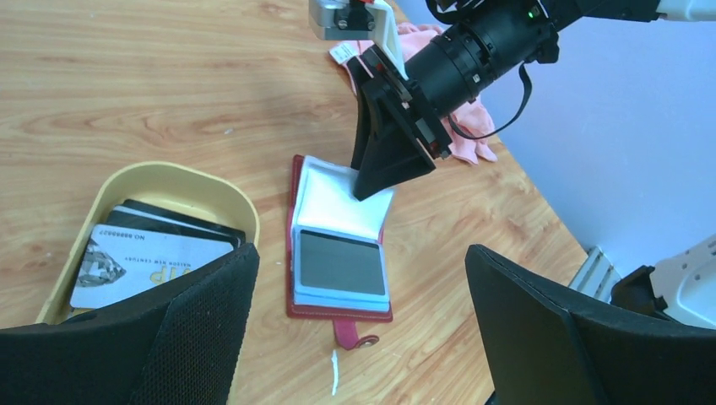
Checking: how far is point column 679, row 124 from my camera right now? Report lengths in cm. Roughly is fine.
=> 56 centimeters
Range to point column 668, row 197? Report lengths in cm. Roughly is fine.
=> 60 centimeters
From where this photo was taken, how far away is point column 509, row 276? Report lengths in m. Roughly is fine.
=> 0.11 meters
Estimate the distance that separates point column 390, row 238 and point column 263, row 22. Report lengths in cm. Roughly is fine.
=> 34 centimeters
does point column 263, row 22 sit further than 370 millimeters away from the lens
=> yes
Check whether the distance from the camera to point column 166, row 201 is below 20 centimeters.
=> no
